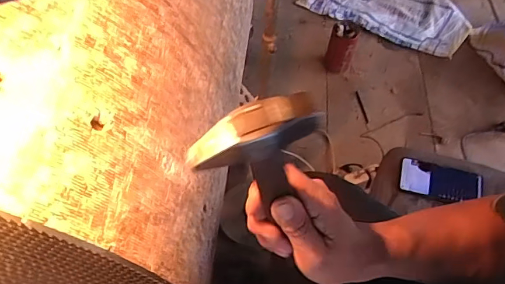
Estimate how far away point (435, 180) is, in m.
0.82
